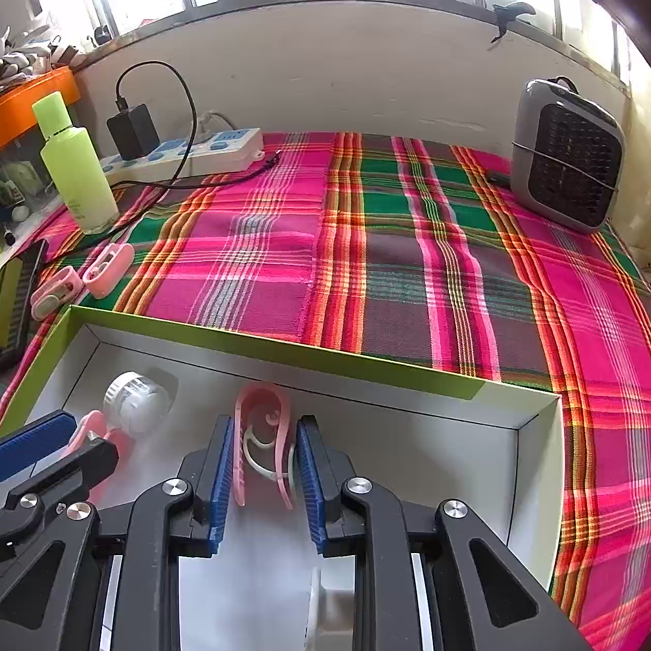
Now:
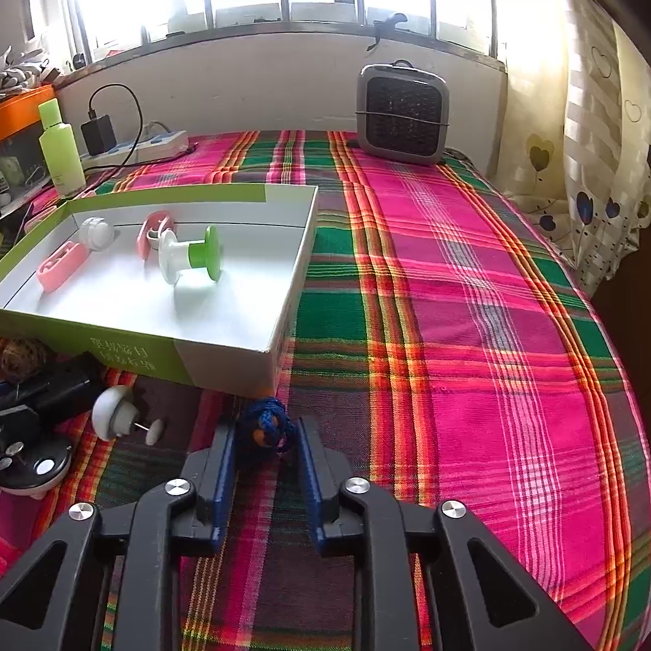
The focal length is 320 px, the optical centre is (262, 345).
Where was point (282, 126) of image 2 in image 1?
[386, 127]
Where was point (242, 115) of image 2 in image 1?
[329, 106]
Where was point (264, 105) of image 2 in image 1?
[358, 96]
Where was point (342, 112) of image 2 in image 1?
[457, 116]
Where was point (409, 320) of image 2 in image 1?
[579, 599]
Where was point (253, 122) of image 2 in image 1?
[343, 116]
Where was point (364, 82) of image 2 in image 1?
[533, 106]
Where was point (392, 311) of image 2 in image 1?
[570, 593]
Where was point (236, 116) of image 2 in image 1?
[320, 108]
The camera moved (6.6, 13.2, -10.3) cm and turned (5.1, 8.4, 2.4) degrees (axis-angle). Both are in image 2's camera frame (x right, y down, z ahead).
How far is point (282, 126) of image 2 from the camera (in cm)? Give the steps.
Match in image 1: (386, 127)
Lens distortion: too large to triangulate
Depth ~ 51.1 cm
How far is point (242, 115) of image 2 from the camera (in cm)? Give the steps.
Match in image 1: (329, 106)
Lens distortion: too large to triangulate
Depth ~ 50.1 cm
